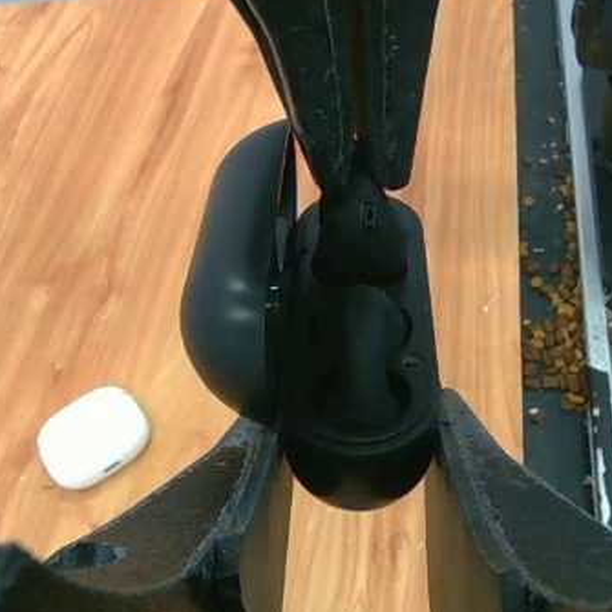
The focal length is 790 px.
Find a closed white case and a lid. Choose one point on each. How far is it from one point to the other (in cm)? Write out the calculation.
Closed white case: at (90, 435), depth ≈ 39.5 cm
Lid: at (232, 274), depth ≈ 10.9 cm
Difference across the image ≈ 13.9 cm
Depth difference = 39.5 - 10.9 = 28.6 cm
Straight-line distance = sqrt(difference across the image^2 + depth difference^2) = sqrt(13.9^2 + 28.6^2) = 31.8 cm
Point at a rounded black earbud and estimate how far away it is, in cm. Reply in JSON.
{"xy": [368, 229], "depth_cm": 13.3}
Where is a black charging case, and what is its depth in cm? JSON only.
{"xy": [368, 393], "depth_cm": 11.6}
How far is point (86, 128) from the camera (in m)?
0.593
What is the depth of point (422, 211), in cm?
49.1
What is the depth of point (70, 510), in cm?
39.6
